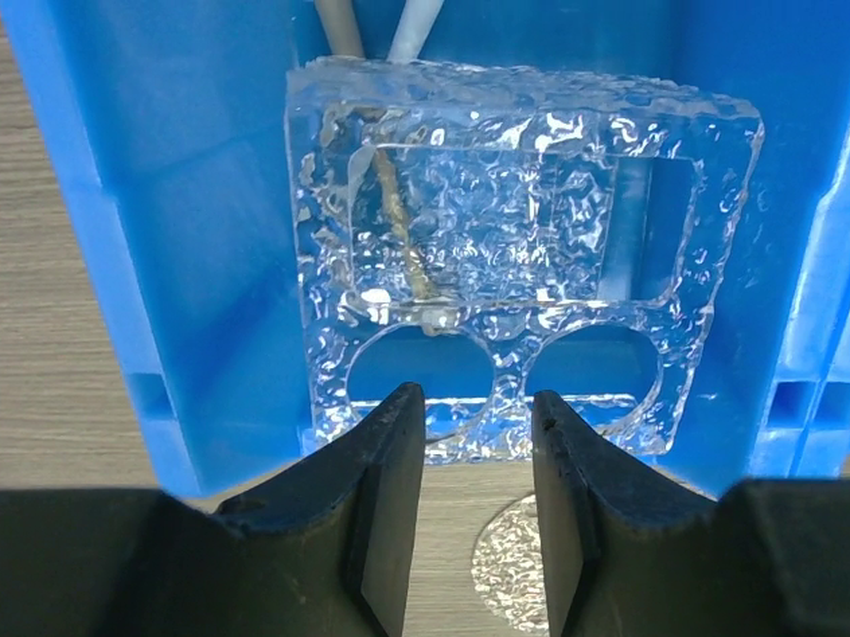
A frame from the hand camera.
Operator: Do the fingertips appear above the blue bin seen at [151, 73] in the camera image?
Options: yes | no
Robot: no
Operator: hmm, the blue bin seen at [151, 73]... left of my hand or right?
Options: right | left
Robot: left
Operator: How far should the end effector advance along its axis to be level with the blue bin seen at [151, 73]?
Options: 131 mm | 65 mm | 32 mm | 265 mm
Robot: 32 mm
